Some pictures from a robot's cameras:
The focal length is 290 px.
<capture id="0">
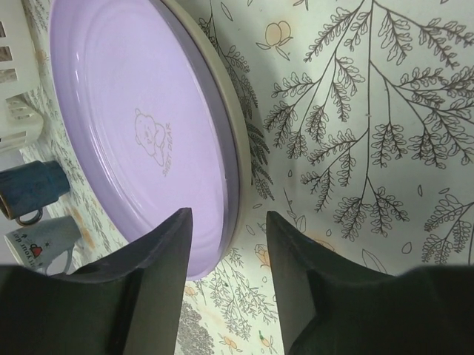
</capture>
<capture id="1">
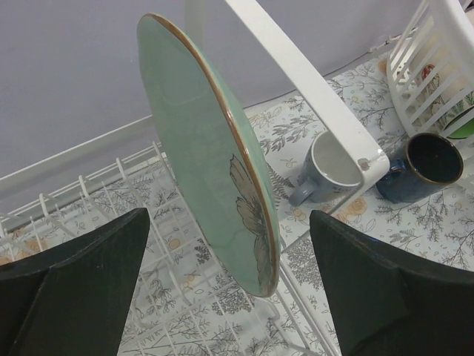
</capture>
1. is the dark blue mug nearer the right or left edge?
right
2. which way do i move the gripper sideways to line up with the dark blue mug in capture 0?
left
